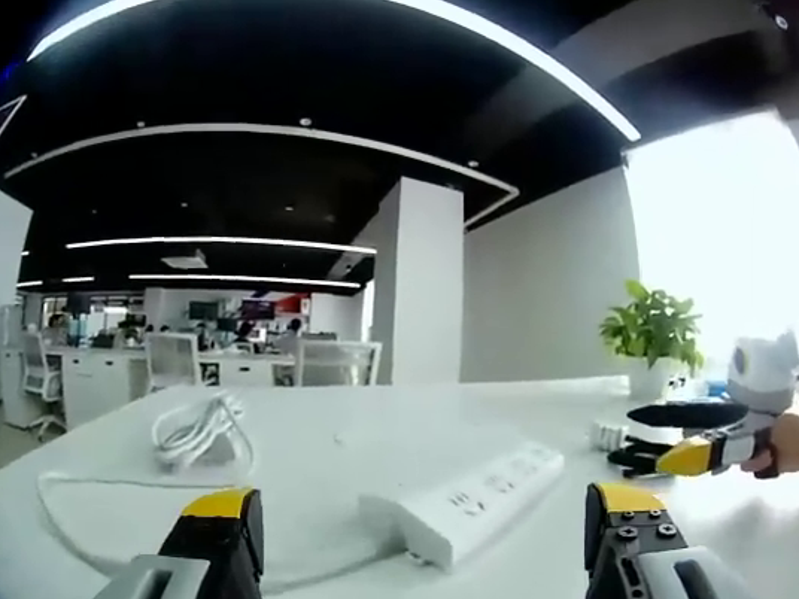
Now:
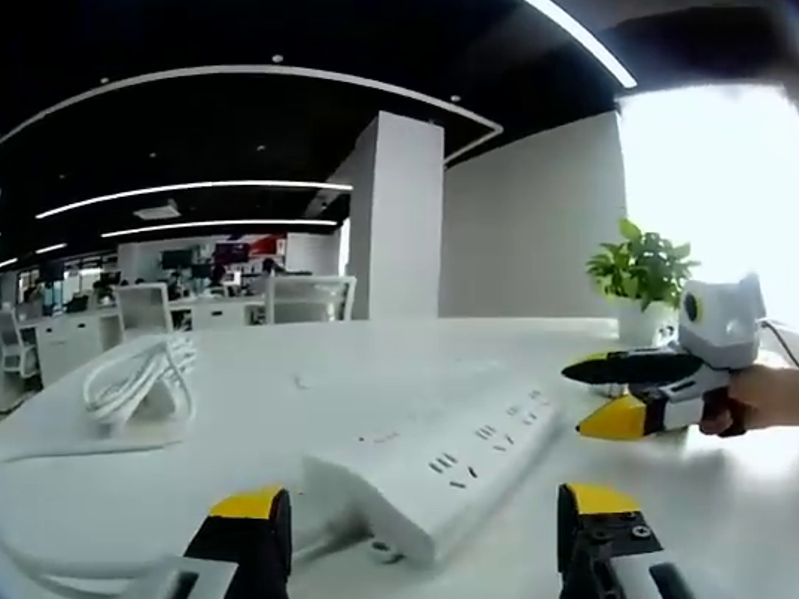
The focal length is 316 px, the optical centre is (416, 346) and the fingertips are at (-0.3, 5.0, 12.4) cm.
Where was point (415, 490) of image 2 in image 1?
[441, 514]
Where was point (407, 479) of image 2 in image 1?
[434, 506]
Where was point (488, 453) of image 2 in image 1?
[493, 494]
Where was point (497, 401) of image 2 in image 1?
[507, 456]
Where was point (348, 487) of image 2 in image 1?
[390, 513]
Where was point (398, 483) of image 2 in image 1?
[428, 509]
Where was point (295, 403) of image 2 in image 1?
[340, 456]
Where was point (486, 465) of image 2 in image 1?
[492, 502]
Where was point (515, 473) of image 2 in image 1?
[516, 508]
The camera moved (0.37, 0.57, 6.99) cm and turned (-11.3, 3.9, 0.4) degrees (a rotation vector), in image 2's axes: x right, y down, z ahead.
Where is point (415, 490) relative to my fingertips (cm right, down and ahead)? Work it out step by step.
In image 1: (441, 514)
Lens distortion: too large to triangulate
Depth by eye ≈ 13.4 cm
Right of the camera ≈ 0.0 cm
Down from the camera ≈ 6.6 cm
From the fingertips = (right, down, depth) - fingertips = (0.0, 6.6, 13.4) - (-0.3, 5.0, 12.4) = (0.3, 1.6, 1.0) cm
Would closing now pinch that exact spot? maybe
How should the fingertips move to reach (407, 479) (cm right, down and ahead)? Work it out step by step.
In image 1: (434, 506)
Lens distortion: too large to triangulate
Depth by eye ≈ 14.0 cm
Right of the camera ≈ -0.4 cm
Down from the camera ≈ 6.3 cm
From the fingertips = (right, down, depth) - fingertips = (-0.4, 6.3, 14.0) - (-0.3, 5.0, 12.4) = (-0.1, 1.3, 1.6) cm
Would closing now pinch that exact spot? no
